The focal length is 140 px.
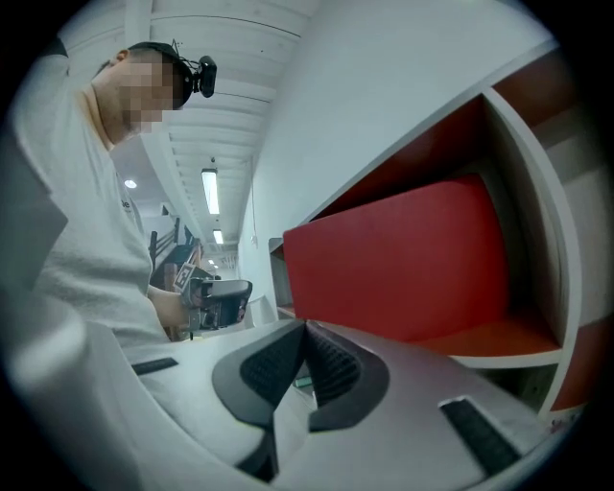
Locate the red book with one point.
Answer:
(403,258)

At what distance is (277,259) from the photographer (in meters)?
0.55

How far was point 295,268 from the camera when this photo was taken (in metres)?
0.19

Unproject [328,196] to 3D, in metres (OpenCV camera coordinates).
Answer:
(0.062, -0.154, 0.438)

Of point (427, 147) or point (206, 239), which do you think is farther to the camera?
point (206, 239)

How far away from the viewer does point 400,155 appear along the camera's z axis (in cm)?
12.3

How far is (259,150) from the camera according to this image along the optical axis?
51.96 inches

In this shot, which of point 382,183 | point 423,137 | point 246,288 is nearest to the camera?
point 423,137

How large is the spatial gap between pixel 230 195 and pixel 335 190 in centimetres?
263.4

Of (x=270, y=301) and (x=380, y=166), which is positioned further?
(x=270, y=301)

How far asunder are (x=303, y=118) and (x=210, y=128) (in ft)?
4.67

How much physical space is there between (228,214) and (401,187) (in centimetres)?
354.0

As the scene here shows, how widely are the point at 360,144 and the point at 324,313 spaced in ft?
1.26

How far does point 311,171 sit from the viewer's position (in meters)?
0.52

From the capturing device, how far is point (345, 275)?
0.16 metres

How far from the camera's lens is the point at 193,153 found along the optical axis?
1379 mm

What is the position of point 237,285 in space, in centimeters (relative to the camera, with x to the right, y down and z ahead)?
(-14.4, 8.1, 26.9)

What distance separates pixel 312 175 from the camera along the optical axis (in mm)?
513
